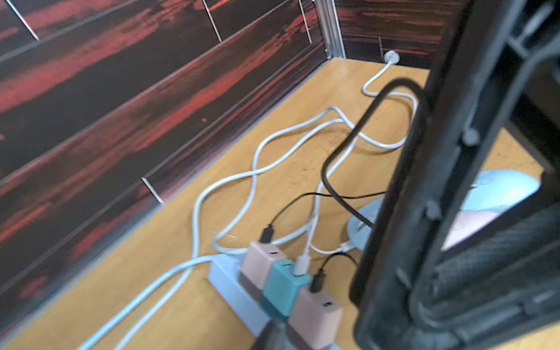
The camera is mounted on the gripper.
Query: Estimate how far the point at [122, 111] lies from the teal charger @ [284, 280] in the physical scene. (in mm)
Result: 361 millimetres.
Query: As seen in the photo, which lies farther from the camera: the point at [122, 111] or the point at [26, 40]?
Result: The point at [122, 111].
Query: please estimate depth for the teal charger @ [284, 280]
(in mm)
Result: 327 millimetres.
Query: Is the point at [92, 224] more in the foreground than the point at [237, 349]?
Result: Nope.
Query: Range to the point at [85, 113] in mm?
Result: 508 millimetres.
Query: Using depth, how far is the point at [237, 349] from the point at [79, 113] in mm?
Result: 354 millimetres.
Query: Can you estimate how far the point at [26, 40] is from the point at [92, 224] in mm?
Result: 245 millimetres.
